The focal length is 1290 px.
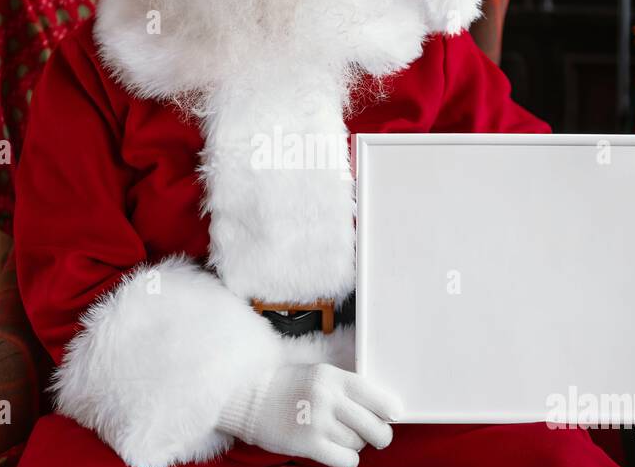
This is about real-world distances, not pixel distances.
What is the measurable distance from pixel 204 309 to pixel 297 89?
343 millimetres

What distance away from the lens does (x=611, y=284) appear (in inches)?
61.8

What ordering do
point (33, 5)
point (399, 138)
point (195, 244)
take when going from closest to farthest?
1. point (399, 138)
2. point (195, 244)
3. point (33, 5)

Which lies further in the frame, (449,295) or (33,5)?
(33,5)

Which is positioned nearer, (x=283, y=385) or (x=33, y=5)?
(x=283, y=385)

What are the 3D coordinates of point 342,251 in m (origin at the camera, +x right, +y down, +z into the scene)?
(0.03, 0.02, 1.76)

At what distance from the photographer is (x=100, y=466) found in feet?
5.26

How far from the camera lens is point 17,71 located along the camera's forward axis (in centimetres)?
230

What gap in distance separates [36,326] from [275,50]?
50cm

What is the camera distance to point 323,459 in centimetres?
157

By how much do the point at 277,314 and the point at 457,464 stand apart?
1.06 feet

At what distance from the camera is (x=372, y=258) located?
1572 millimetres

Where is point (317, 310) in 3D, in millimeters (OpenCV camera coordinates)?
(0, 106, 1787)

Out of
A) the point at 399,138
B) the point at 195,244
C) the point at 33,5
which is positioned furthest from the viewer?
the point at 33,5

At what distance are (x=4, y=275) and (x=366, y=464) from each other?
0.64 meters

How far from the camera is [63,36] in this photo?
2.26 meters

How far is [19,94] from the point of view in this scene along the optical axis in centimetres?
231

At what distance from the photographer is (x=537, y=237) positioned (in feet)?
5.19

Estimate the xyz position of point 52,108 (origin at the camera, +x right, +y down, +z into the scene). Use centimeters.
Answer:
(-38, -18, 184)

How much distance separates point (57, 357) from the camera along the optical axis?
5.67 feet

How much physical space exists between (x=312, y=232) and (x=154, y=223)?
0.24 meters

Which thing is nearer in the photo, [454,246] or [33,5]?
[454,246]

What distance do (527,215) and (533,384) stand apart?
205mm
